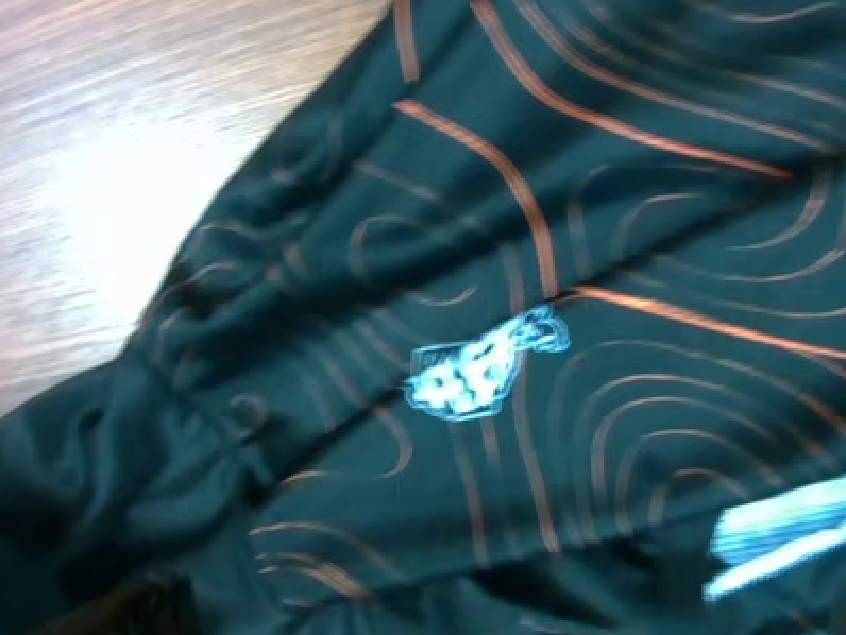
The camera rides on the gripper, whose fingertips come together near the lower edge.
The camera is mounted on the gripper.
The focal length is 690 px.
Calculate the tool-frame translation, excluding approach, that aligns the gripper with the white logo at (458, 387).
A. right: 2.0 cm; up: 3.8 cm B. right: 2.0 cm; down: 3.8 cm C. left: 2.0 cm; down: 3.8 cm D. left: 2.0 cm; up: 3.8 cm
C. left: 2.0 cm; down: 3.8 cm
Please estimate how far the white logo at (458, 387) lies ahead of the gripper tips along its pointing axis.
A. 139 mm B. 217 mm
A. 139 mm
